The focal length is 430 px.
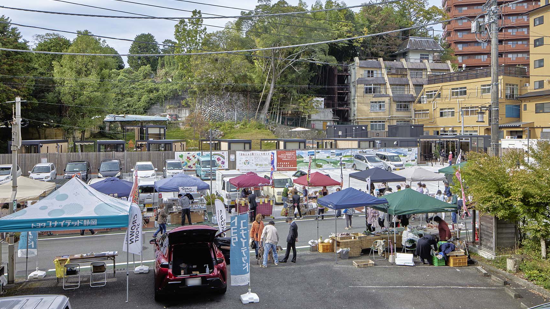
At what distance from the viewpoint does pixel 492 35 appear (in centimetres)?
1266

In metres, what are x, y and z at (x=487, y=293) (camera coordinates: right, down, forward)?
(4.96, 3.24, 9.78)

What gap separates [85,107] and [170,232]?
4542cm

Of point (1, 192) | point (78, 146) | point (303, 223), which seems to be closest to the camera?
point (1, 192)

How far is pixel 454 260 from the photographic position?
39.8ft

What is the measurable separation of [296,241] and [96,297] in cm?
572

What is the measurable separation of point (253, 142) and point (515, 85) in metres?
34.3

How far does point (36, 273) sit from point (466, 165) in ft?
42.0

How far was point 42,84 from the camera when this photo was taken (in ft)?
161

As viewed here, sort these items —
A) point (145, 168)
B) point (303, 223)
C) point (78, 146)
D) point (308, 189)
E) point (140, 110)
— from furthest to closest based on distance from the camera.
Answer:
point (140, 110)
point (78, 146)
point (145, 168)
point (308, 189)
point (303, 223)

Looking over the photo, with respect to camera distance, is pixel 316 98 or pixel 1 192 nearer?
pixel 1 192

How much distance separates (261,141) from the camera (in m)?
45.5

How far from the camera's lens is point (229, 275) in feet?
37.6

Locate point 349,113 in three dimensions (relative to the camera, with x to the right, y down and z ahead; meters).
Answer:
(12.66, -7.02, 72.14)

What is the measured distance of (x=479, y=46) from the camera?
7811cm

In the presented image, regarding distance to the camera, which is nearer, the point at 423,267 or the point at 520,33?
the point at 423,267

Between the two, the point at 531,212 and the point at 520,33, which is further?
the point at 520,33

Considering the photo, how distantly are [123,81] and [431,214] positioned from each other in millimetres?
55719

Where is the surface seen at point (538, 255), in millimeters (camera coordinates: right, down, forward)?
(7156, 2742, 11360)

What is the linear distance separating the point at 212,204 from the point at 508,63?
6938cm

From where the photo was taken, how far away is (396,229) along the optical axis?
14.9 m

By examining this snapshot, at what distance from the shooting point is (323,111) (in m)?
69.8

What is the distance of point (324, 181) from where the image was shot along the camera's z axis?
20.4 metres
